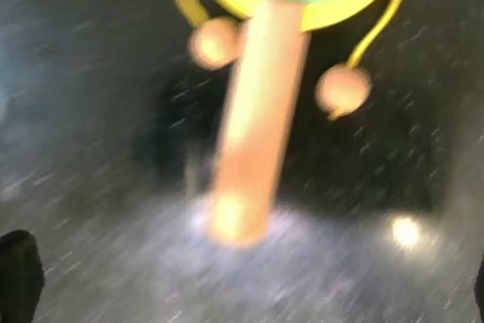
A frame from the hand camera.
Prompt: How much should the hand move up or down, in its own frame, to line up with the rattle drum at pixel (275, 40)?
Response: up: 3.6 cm

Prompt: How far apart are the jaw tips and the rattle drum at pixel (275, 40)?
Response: 4.4 cm

